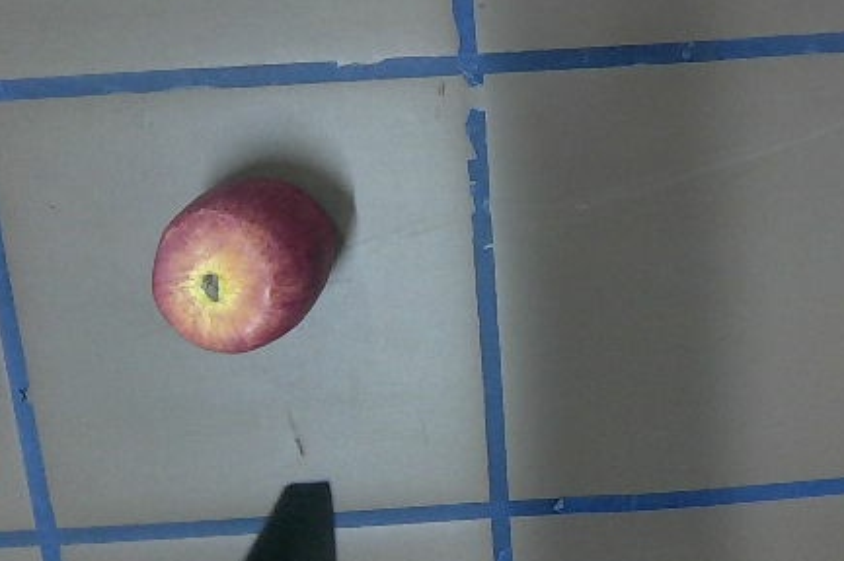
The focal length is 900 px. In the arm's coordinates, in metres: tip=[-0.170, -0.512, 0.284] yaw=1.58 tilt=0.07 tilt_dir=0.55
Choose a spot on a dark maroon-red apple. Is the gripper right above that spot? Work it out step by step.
Dark maroon-red apple: at (244, 256)
Spot straight below the gripper: (540, 187)
Gap right in the image ≈ -0.128 m
Gap up in the image ≈ -0.014 m
Image right, in the arm's axes = (cos(yaw), sin(yaw)) = (cos(1.58), sin(1.58)) = (-0.009, 1.000)
Image up, in the arm's axes = (-sin(yaw), cos(yaw)) = (-1.000, -0.009)
Move = gap right × image right + gap up × image up = -0.128 × (-0.009, 1.000) + (-0.014) × (-1.000, -0.009) = (0.015, -0.128) m
Target = tip + move = (-0.170, -0.512) + (0.015, -0.128) = (-0.155, -0.640) m
Length of the move = √(0.015² + (-0.128)²) = 0.129 m
Lined up (within 0.02 m)? 0.129 ≥ 0.02, so no
